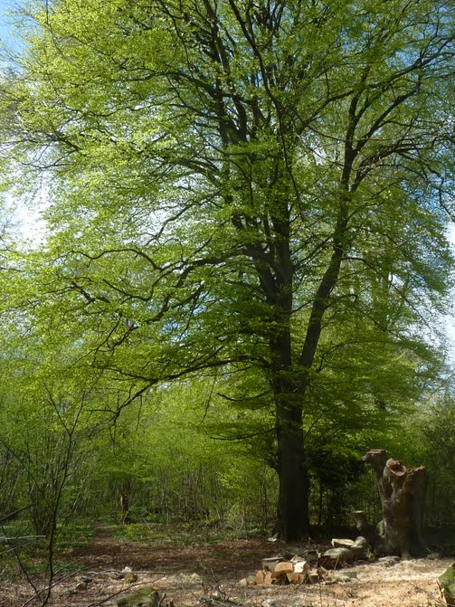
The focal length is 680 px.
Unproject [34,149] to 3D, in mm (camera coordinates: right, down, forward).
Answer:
(-3720, -2985, 13222)

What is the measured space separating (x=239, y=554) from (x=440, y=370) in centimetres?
564

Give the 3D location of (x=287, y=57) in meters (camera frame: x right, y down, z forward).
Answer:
(0.95, -3.93, 10.61)

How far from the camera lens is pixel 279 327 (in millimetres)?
11519

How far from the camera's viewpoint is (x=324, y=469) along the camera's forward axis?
43.0 feet

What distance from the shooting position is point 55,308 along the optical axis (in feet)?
33.4

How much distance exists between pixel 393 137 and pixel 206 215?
483 cm

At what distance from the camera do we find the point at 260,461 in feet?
45.0

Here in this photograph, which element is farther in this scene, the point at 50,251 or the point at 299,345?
the point at 299,345

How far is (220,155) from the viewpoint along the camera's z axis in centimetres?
1245

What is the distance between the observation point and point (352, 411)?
1211 cm

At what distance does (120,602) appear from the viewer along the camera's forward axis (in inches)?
219

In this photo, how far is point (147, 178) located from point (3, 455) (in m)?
4.63

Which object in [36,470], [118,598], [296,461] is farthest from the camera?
[296,461]

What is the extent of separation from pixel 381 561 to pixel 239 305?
4.38 m

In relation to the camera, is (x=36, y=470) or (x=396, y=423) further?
(x=396, y=423)

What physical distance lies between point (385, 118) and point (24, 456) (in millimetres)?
9337

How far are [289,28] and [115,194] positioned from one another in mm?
4334

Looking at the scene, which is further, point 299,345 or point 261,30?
point 299,345

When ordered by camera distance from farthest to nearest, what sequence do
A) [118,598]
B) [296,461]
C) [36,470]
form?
[296,461] > [36,470] > [118,598]

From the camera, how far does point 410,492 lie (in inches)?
405

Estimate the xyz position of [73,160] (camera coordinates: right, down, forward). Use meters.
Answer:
(-2.75, -2.57, 12.23)

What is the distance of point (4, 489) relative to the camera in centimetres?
1051
